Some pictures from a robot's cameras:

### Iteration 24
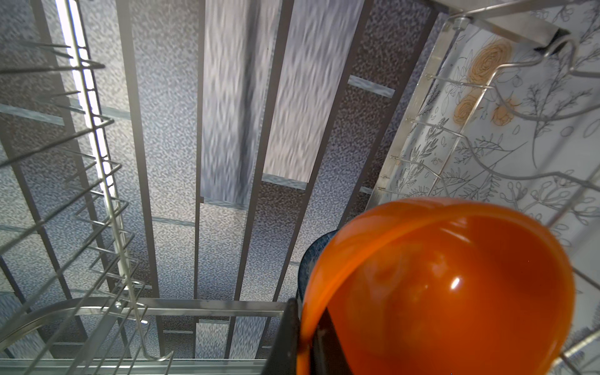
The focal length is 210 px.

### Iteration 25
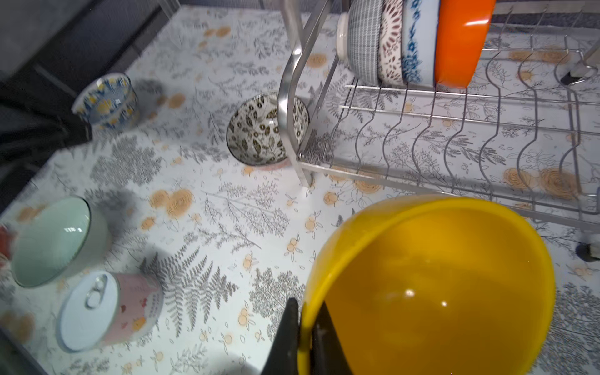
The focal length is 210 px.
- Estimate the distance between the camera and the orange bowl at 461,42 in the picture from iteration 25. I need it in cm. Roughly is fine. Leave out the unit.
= 21
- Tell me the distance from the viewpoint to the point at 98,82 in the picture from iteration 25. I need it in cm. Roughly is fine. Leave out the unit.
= 41
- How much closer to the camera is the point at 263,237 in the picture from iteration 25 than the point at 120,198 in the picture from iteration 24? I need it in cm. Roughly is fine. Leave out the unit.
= 7
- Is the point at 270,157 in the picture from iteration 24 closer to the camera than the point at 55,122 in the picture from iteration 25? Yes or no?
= No
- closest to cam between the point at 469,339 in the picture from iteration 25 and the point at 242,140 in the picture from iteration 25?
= point at 469,339 in the picture from iteration 25
